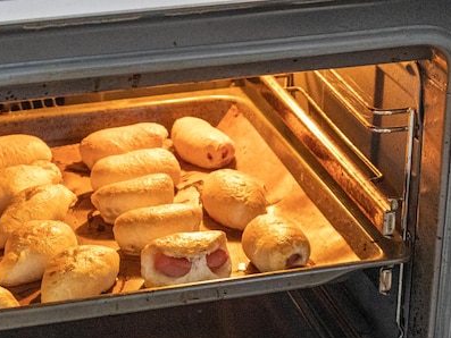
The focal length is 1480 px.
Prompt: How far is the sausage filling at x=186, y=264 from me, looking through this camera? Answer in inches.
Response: 40.9 in.

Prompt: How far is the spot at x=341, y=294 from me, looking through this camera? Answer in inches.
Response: 44.4 in.

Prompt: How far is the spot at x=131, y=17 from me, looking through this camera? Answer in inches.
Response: 33.5 in.

